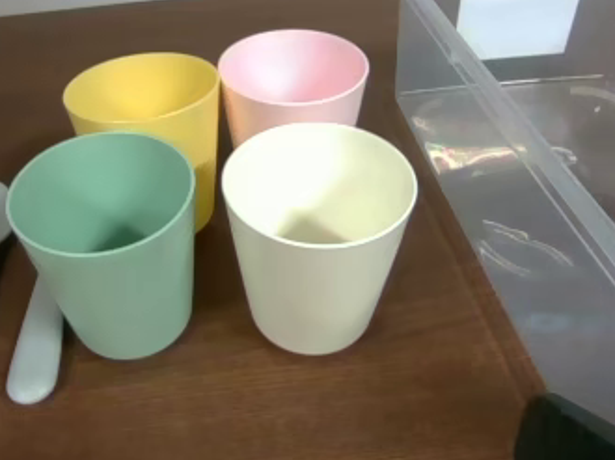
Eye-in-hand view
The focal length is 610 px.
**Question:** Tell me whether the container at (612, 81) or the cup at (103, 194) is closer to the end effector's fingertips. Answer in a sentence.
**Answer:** The cup is the nearer one.

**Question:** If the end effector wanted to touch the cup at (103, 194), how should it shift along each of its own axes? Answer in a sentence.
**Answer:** You'd move 2.4 inches to the left, 1.6 inches down and 7.2 inches forward.

